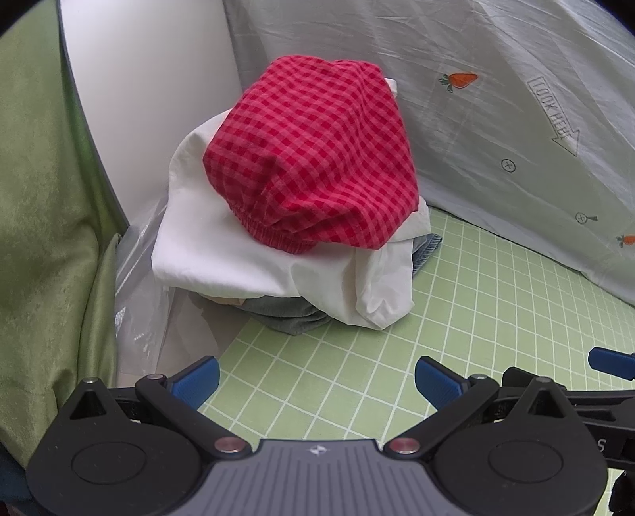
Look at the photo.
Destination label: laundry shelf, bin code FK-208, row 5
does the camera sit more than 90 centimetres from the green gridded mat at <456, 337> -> No
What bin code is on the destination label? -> FK-208
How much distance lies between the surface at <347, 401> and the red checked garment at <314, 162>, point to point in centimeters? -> About 24.3 centimetres, straight-line.
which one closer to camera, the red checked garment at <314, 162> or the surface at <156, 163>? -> I'd say the red checked garment at <314, 162>.
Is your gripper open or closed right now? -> It's open.
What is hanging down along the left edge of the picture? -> A green piece of fabric.
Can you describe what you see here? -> A pile of folded fabric with a red checked cloth item on top sits on a green gridded surface, with green fabric hanging on the left, a pale printed sheet behind, and your black gripper with blue pads in front.
